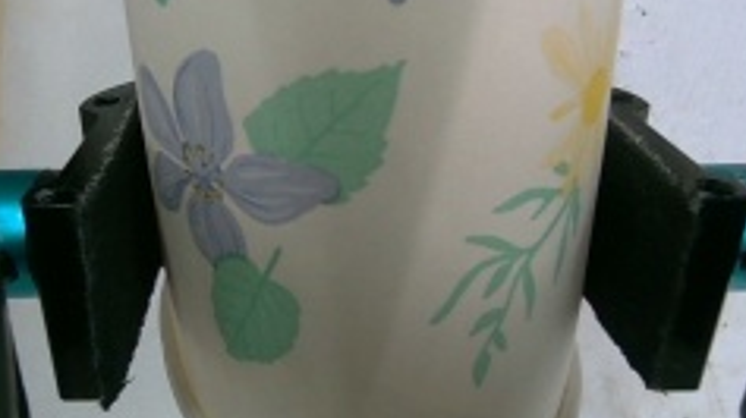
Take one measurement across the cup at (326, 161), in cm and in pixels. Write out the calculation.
Physical size ≈ 5.4 cm
Edges: (152, 161), (599, 161)
Apparent size = 599 - 152 = 447 px
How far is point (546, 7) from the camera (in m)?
0.067
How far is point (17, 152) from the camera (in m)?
0.197
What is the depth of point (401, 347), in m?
0.080
